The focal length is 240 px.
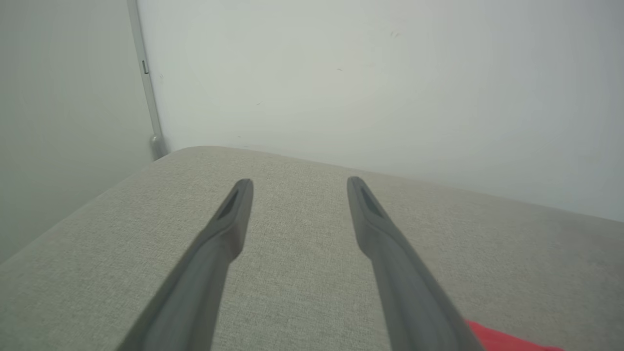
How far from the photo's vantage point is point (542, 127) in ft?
1.788

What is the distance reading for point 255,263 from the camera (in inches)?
9.89

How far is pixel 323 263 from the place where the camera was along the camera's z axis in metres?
0.261

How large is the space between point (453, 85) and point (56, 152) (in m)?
0.913

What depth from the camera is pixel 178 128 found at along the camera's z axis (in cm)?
78.5

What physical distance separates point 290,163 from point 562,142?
2.144 feet

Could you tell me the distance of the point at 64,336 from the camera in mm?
175

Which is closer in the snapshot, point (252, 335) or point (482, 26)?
point (252, 335)

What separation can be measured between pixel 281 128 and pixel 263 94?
10.6 centimetres

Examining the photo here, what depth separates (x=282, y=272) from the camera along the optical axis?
24.6 cm

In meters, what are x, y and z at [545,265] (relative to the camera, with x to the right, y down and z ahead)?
(0.296, 0.126, 0.285)

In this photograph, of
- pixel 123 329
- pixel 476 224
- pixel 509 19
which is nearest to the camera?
pixel 123 329

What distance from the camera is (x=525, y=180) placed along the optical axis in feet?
1.998

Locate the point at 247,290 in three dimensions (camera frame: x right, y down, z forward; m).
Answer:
(-0.059, 0.118, 0.225)

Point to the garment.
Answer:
(502, 341)

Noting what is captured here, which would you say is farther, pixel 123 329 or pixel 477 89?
pixel 477 89

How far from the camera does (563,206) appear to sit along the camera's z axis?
0.613m

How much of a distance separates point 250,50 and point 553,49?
679 millimetres
